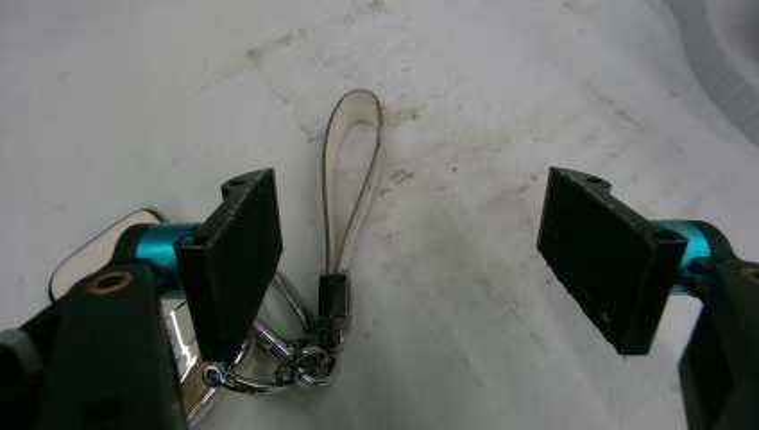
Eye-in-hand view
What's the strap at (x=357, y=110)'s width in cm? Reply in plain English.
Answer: About 2.0 centimeters across.
